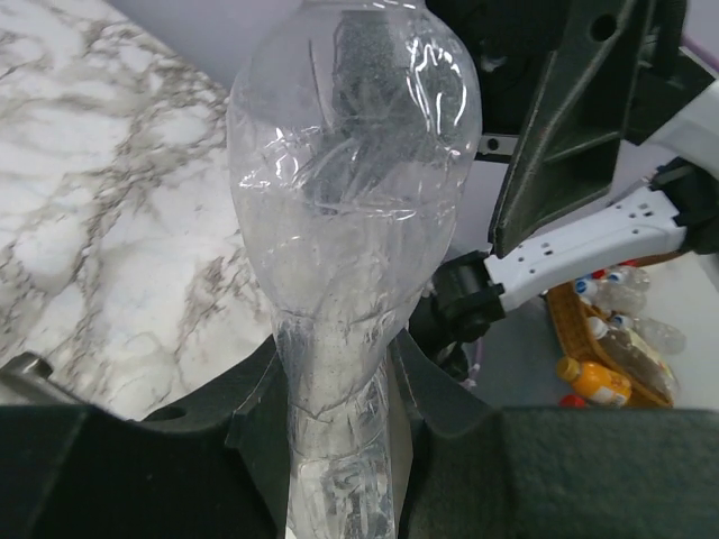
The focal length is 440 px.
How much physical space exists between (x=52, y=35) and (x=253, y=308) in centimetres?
40.2

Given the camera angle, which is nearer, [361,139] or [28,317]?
[361,139]

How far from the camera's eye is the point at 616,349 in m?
0.820

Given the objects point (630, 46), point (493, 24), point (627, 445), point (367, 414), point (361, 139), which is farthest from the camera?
point (493, 24)

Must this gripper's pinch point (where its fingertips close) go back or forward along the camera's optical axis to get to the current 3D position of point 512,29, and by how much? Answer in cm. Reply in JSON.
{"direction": "forward", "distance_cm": 3.1}

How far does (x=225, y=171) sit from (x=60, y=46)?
228 mm

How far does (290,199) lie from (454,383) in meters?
0.053

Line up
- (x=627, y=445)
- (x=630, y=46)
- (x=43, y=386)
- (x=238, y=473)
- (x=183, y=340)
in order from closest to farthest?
(x=627, y=445), (x=238, y=473), (x=630, y=46), (x=43, y=386), (x=183, y=340)

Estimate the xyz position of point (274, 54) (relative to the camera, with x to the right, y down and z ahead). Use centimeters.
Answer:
(-1.9, -4.8, 9.6)

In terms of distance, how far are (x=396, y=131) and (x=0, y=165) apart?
0.444 meters

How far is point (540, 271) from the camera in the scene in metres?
0.459

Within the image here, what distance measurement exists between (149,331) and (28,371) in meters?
0.101

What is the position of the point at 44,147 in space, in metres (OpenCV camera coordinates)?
(-0.310, -0.124, 0.422)

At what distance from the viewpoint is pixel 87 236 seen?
399 mm

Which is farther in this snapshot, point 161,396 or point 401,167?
point 161,396

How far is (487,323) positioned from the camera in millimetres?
499

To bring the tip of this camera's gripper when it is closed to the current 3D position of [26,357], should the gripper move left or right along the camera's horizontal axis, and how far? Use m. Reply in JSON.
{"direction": "left", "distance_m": 0.225}

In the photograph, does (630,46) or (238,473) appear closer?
(238,473)

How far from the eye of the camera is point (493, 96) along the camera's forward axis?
8.27 inches

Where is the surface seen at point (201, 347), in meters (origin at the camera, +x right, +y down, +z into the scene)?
(-0.150, 0.067, 0.408)

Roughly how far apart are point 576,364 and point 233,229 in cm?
61.7

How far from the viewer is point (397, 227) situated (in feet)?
0.335

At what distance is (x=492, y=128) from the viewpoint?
0.218 meters

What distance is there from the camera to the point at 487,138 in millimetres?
215

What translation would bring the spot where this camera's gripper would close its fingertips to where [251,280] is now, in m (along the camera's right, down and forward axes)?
(-0.118, -0.013, 0.339)

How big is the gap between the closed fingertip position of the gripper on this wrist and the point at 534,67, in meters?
0.140

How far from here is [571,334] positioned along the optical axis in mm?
823
